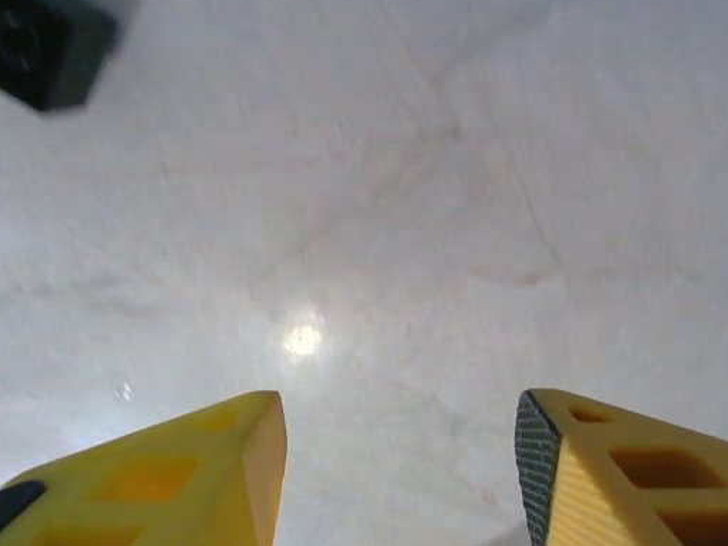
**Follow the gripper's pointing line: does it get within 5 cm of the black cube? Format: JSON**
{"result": false}

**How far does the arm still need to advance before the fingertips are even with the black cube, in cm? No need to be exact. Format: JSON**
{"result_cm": 9}

